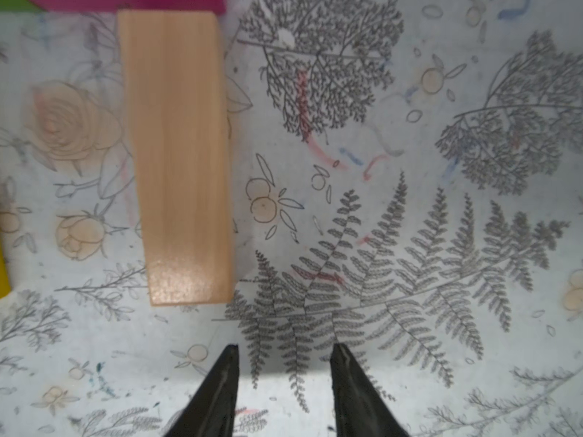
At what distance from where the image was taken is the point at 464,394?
125 millimetres

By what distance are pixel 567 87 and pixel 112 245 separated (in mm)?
195

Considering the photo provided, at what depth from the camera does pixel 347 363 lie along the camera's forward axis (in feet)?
0.267

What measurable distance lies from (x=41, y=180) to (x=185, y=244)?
0.200ft

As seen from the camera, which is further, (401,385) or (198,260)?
(401,385)

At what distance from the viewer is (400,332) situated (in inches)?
4.56

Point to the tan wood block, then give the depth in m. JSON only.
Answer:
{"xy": [182, 151], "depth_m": 0.081}

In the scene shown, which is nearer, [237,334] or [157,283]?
[157,283]

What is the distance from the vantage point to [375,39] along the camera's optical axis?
0.305 ft

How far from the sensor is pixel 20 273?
0.094m

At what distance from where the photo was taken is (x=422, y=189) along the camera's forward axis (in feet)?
0.344

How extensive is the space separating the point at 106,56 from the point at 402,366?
172 mm

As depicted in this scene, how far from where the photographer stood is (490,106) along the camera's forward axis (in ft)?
0.334

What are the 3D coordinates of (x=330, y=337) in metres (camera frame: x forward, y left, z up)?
(0.113, -0.018, -0.051)

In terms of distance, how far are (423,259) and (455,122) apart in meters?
0.055

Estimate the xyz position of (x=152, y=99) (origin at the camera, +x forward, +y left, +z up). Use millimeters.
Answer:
(78, 45, 35)

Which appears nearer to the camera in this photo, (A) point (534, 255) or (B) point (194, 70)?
(B) point (194, 70)

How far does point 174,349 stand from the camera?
0.106 metres
